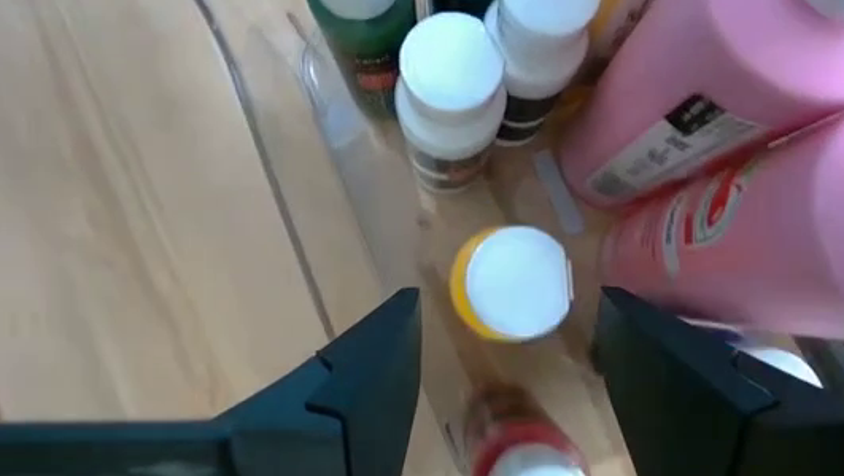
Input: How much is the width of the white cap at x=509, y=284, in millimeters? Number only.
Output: 25
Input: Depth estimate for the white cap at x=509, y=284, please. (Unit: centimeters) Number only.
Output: 12.3
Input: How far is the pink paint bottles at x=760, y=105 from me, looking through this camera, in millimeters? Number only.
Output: 106
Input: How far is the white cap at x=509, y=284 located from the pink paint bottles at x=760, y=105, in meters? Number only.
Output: 0.066
